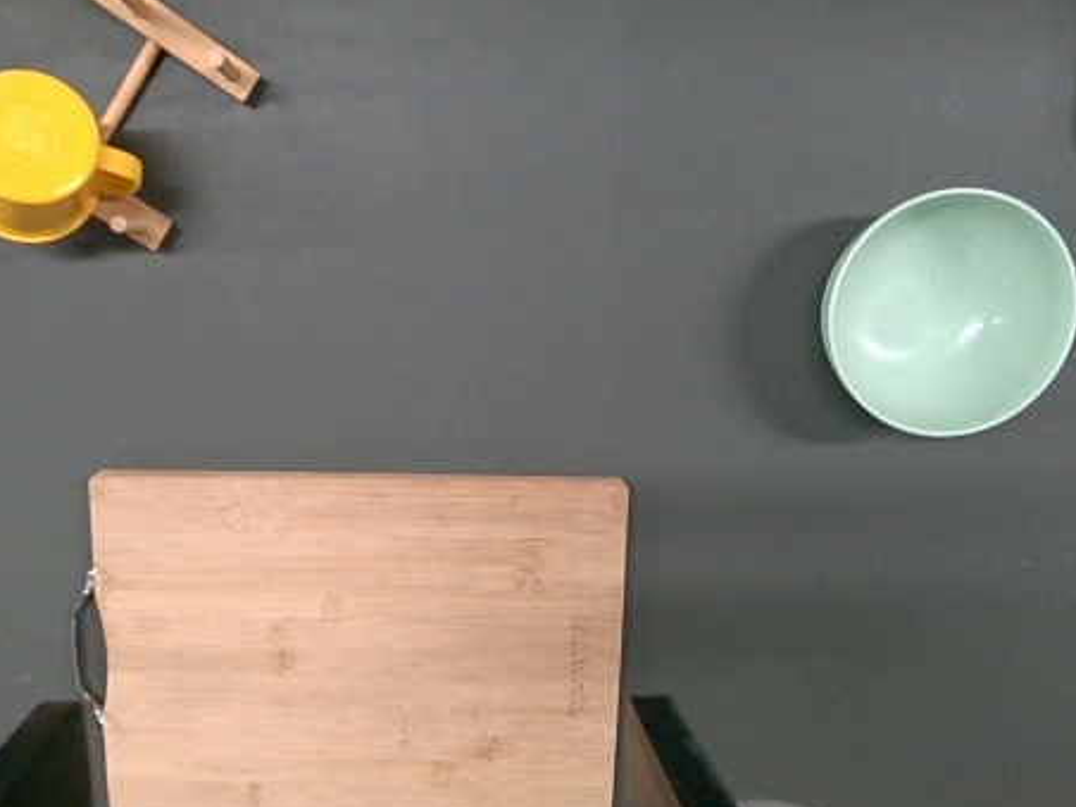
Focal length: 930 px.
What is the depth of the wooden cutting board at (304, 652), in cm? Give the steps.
Physical size ≈ 32.3 cm
Endpoints: (107, 649), (619, 658)
Size in the image = sqrt((619 - 107)^2 + (658 - 649)^2) = 512 px
Depth = focal length * physical size / size in the image = 930 * 32.3 / 512 = 58.7 cm
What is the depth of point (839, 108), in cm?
53.1
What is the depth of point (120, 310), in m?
0.562
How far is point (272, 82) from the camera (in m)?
0.537
